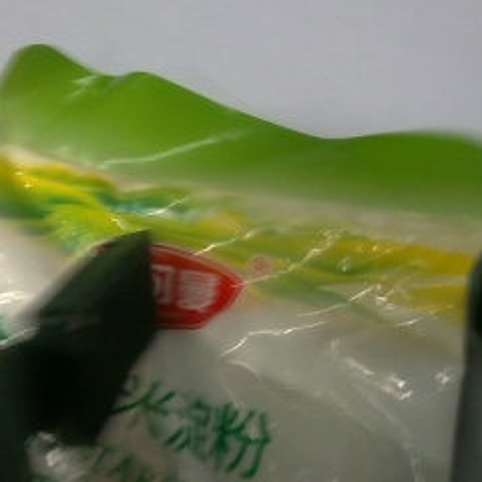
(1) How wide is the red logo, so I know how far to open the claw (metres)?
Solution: Roughly 0.017m
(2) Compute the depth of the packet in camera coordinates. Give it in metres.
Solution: Roughly 0.085m
